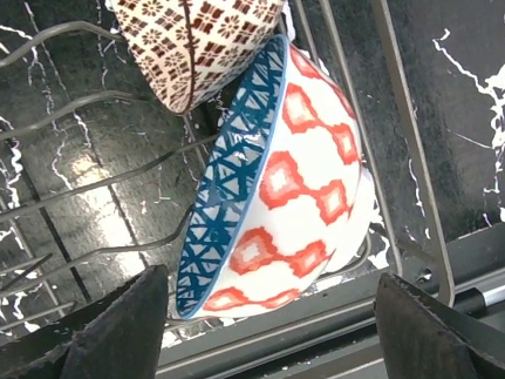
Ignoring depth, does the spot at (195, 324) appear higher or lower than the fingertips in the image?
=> The spot at (195, 324) is lower in the image.
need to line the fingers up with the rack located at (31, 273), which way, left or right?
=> Easy: left.
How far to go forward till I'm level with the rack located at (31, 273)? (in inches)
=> Still 2.9 inches.
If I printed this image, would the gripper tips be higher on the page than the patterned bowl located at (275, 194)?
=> No.
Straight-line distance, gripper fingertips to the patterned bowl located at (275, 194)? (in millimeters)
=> 31 millimeters.
